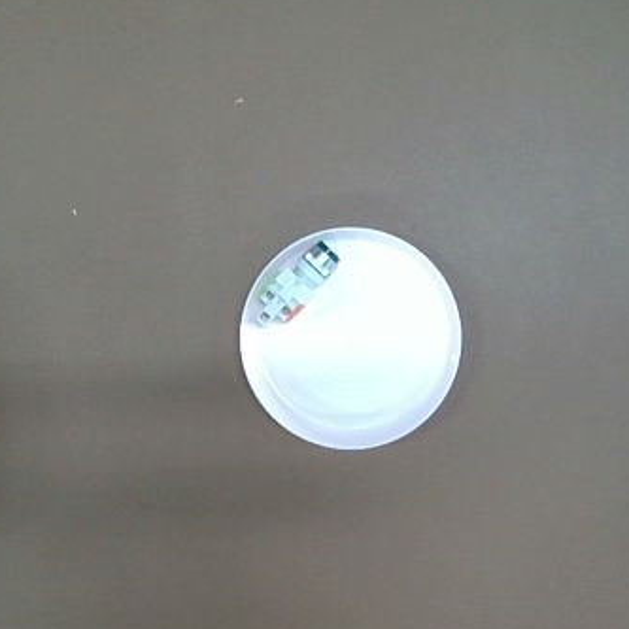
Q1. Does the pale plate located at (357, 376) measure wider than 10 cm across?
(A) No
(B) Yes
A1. (B) Yes

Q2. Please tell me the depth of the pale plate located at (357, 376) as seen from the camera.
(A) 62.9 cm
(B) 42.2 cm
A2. (A) 62.9 cm

